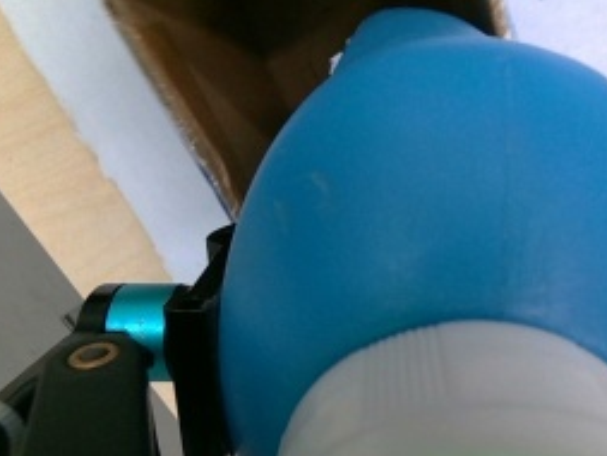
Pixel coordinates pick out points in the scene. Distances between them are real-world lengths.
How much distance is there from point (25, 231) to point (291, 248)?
44.41 inches

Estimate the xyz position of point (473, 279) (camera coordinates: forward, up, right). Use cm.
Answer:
(7.2, -0.7, 2.4)

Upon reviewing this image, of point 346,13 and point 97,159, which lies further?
point 97,159

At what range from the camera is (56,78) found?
13.12 inches

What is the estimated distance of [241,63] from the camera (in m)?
0.25

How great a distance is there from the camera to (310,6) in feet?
0.96

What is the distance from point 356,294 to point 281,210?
1.9cm

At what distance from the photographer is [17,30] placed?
0.33 metres

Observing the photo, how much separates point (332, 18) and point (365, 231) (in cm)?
24.6

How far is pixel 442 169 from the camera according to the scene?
7.6 cm

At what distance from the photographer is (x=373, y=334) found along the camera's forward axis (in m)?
0.07

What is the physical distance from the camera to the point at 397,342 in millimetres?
70

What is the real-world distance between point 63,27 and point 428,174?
0.31 meters

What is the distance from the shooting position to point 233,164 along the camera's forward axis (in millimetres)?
177

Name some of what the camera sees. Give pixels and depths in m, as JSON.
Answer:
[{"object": "bottle", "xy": [464, 234], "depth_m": 0.074}]

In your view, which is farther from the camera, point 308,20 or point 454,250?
point 308,20

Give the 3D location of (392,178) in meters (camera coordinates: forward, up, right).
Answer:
(0.078, 0.007, 0.014)

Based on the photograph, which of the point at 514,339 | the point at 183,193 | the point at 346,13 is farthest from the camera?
the point at 183,193
